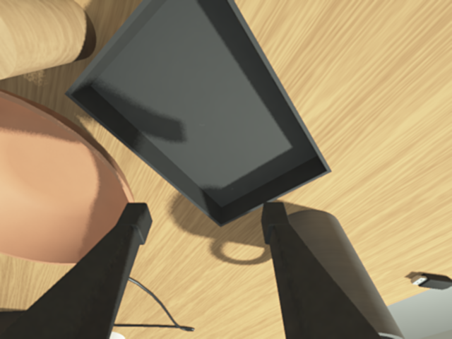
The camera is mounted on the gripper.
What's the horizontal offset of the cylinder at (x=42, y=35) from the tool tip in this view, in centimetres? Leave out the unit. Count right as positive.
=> -5.9
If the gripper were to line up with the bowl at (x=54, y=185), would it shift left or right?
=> left
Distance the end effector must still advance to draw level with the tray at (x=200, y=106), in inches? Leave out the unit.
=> 2.2
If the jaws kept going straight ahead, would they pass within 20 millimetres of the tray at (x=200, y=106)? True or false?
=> False
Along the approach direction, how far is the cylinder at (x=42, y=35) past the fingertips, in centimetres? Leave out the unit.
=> 2.1
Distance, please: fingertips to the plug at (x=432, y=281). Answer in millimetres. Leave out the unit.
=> 297
